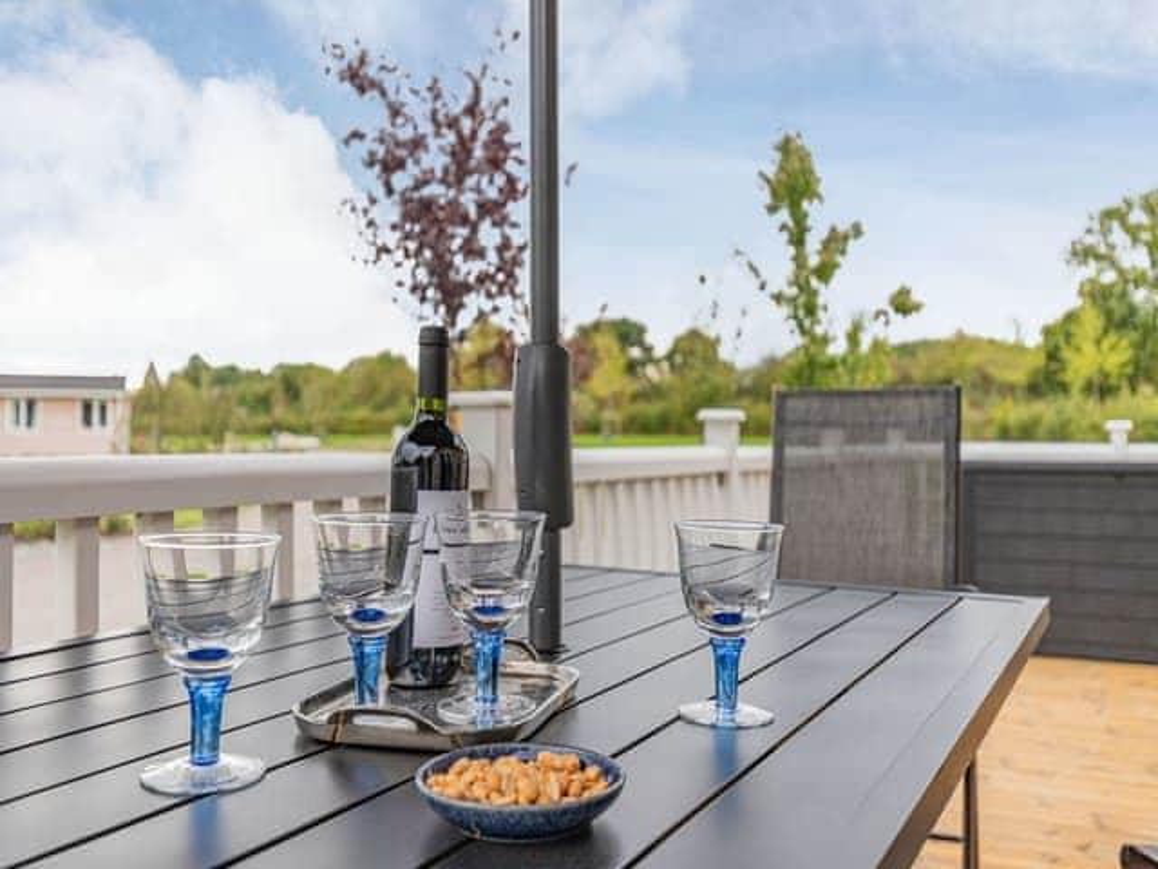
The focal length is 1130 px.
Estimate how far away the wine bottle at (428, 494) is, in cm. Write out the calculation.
Endpoints: (430, 325), (426, 687)
True size: about 32.9 cm
Size in pixels = sqrt((430 - 426)^2 + (687 - 325)^2) = 362 px
Depth = focal length * true size / size in pixels = 1130 * 32.9 / 362 = 102.7 cm
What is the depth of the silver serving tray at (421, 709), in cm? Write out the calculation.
Endpoints: (294, 722), (576, 686)
True size: about 22.2 cm
Size in pixels = sqrt((576 - 294)^2 + (722 - 686)^2) = 284 px
Depth = focal length * true size / size in pixels = 1130 * 22.2 / 284 = 88.3 cm
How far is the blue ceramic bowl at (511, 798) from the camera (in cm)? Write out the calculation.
Endpoints: (415, 783), (625, 783)
True size: about 12.4 cm
Size in pixels = 625 - 415 = 210 px
Depth = focal length * true size / size in pixels = 1130 * 12.4 / 210 = 66.7 cm
